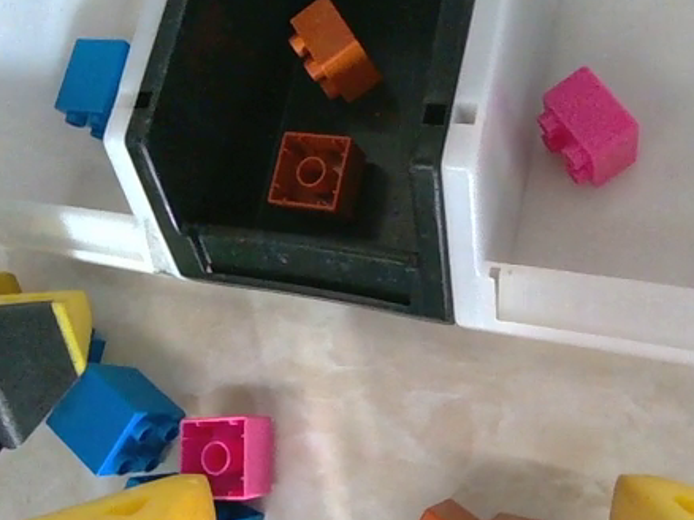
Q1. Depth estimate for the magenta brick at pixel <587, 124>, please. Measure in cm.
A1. Roughly 21.2 cm.

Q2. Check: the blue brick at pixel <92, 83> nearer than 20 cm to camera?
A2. No.

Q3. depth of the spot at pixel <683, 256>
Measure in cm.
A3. Roughly 21.8 cm.

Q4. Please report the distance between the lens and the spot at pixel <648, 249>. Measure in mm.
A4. Roughly 223 mm.

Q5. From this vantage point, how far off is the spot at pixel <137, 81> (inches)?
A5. Roughly 9.4 in.

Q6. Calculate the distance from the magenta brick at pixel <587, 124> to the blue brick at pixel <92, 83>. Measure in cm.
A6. Roughly 23.6 cm.

